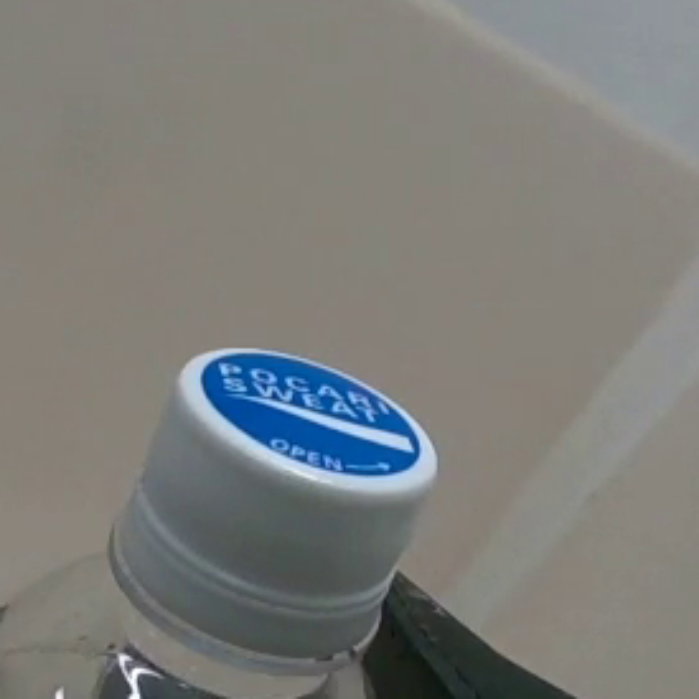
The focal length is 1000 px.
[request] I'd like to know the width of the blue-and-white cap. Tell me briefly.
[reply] A grasp on the blue-and-white cap requires a jaw opening of about 30 mm.
